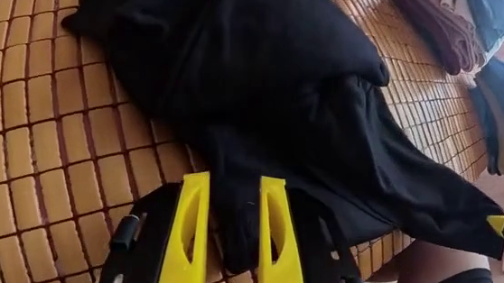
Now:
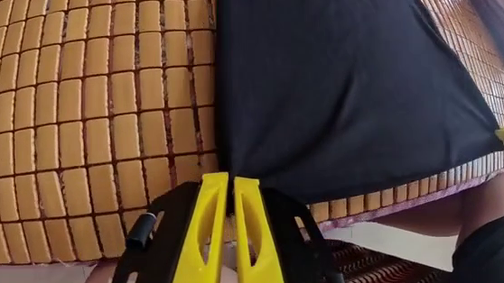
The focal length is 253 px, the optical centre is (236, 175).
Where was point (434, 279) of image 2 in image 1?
out of view
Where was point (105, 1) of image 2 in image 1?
out of view
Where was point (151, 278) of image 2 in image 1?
on the gripper
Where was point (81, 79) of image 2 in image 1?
out of view
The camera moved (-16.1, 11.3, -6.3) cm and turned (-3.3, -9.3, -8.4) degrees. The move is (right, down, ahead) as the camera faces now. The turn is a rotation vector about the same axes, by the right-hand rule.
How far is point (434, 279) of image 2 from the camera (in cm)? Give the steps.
Match in image 1: out of view, so can't triangulate
Depth by eye ~ 35.5 cm
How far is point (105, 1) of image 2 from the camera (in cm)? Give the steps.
Match in image 1: out of view, so can't triangulate
Depth by eye ~ 19.0 cm
